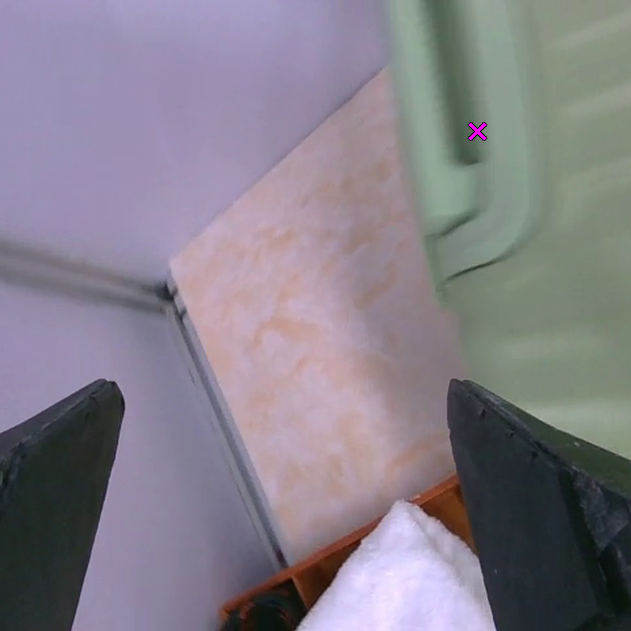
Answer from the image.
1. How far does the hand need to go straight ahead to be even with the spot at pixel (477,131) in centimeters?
14 centimetres
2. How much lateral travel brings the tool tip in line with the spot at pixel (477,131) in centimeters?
9 centimetres to the right
